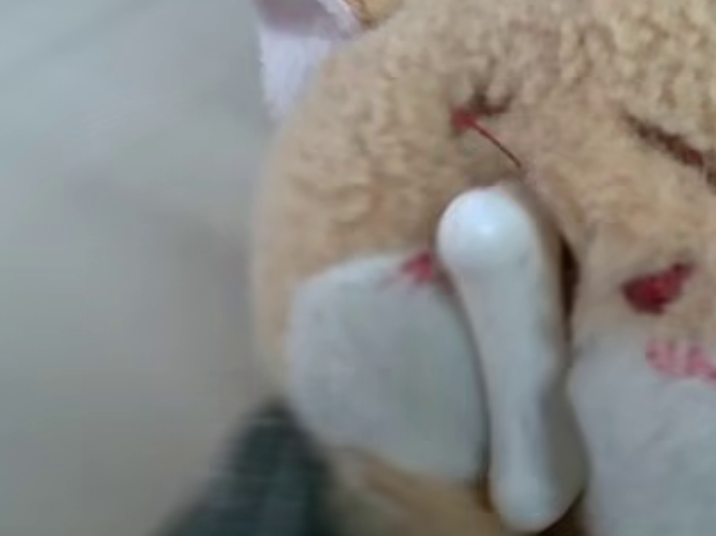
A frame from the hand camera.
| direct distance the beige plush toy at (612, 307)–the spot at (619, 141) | 1.4 cm |
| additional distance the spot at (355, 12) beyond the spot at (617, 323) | 2.2 cm |
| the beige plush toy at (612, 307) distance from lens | 6.4 cm |
